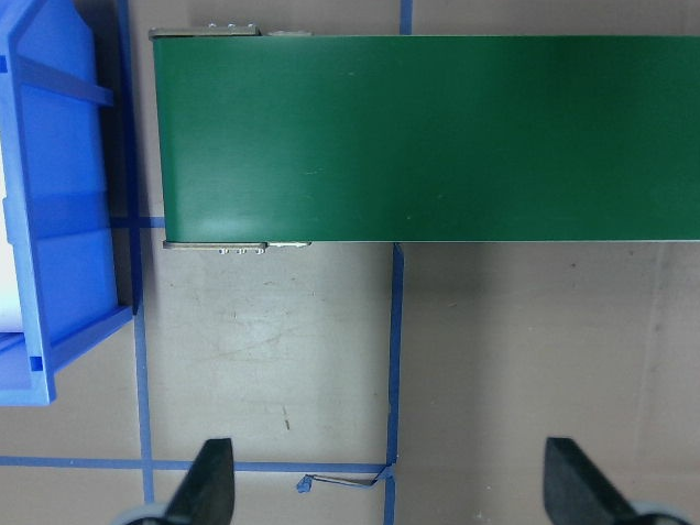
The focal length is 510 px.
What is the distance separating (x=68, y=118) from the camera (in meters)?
0.39

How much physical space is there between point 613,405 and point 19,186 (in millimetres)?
532

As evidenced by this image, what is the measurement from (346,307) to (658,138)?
11.44 inches

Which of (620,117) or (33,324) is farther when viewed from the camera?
(620,117)

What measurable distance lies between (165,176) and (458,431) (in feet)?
1.17

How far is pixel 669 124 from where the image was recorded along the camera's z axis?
15.00 inches

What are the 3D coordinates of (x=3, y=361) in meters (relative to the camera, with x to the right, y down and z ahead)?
(-0.269, 0.077, 0.397)

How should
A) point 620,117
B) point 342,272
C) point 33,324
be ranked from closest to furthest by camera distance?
point 33,324 < point 620,117 < point 342,272

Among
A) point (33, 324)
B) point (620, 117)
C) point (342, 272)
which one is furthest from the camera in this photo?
point (342, 272)

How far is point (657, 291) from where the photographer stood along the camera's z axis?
0.47 m

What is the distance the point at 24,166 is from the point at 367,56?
0.25 metres

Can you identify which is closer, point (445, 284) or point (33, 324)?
point (33, 324)

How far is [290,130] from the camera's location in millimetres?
386

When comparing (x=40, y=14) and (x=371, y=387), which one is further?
(x=371, y=387)

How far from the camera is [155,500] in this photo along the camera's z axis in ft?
1.69

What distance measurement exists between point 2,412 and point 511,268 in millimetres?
511

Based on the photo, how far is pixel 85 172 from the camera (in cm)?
42.0

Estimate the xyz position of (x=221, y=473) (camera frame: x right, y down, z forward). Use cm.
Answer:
(-3.3, 5.5, 13.3)

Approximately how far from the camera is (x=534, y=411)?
493 mm

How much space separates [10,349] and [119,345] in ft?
0.29

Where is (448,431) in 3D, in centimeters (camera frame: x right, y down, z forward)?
(9.7, 16.6, 49.8)

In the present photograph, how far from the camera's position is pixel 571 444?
0.14m

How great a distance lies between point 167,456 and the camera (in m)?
0.51
